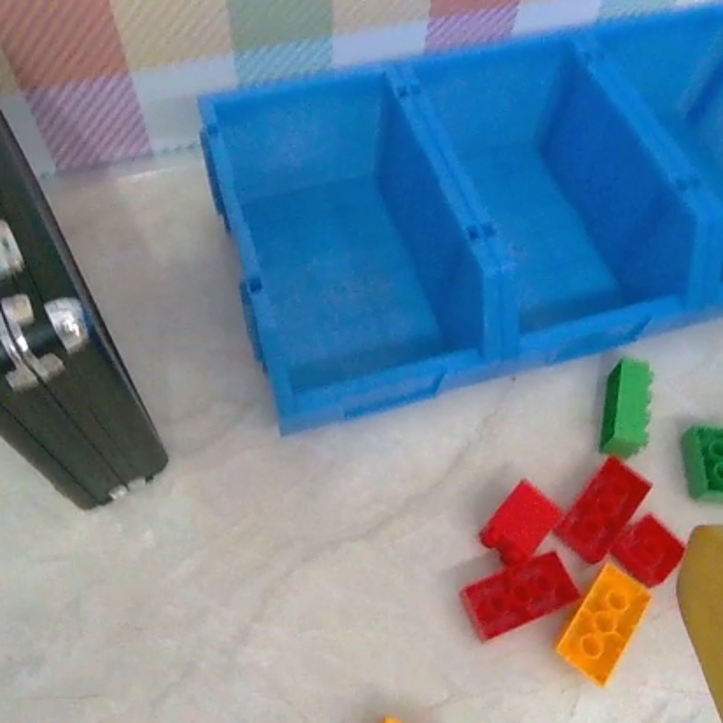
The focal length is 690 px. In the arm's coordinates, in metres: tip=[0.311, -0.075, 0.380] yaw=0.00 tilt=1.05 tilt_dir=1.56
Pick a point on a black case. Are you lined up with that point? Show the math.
Black case: pixel (20, 345)
Going straight down, the gripper lands at: (320, 720)
Error right in the picture ≈ -0.123 m
Error up in the picture ≈ 0.122 m
Picture right, in the arm's axes = (cos(yaw), sin(yaw)) = (cos(0.00), sin(0.00)) = (1.000, 0.000)
Picture up, in the arm's axes = (-sin(yaw), cos(yaw)) = (0.000, 1.000)
Move = error right × picture right + error up × picture up = -0.123 × (1.000, 0.000) + 0.122 × (0.000, 1.000) = (-0.123, 0.122) m
Goal = tip + move = (0.311, -0.075) + (-0.123, 0.122) = (0.188, 0.047) m
Distance to move = √((-0.123)² + 0.122²) = 0.173 m
Lined up (within 0.02 m)? 0.173 ≥ 0.02, so no
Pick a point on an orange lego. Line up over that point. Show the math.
Orange lego: pixel (601, 631)
Going straight down, the gripper lands at: (320, 720)
Error right in the picture ≈ 0.166 m
Error up in the picture ≈ 0.043 m
Picture right, in the arm's axes = (cos(yaw), sin(yaw)) = (cos(0.00), sin(0.00)) = (1.000, 0.000)
Picture up, in the arm's axes = (-sin(yaw), cos(yaw)) = (0.000, 1.000)
Move = error right × picture right + error up × picture up = 0.166 × (1.000, 0.000) + 0.043 × (0.000, 1.000) = (0.166, 0.043) m
Goal = tip + move = (0.311, -0.075) + (0.166, 0.043) = (0.477, -0.032) m
Distance to move = √(0.166² + 0.043²) = 0.171 m
Lined up to begin with (within 0.02 m)? 0.171 ≥ 0.02, so no
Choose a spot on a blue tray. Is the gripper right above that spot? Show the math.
Blue tray: pixel (449, 219)
Going straight down, the gripper lands at: (320, 720)
Error right in the picture ≈ 0.087 m
Error up in the picture ≈ 0.285 m
Picture right, in the arm's axes = (cos(yaw), sin(yaw)) = (cos(0.00), sin(0.00)) = (1.000, 0.000)
Picture up, in the arm's axes = (-sin(yaw), cos(yaw)) = (0.000, 1.000)
Move = error right × picture right + error up × picture up = 0.087 × (1.000, 0.000) + 0.285 × (0.000, 1.000) = (0.087, 0.285) m
Goal = tip + move = (0.311, -0.075) + (0.087, 0.285) = (0.398, 0.210) m
Distance to move = √(0.087² + 0.285²) = 0.298 m
Lined up (within 0.02 m)? 0.298 ≥ 0.02, so no
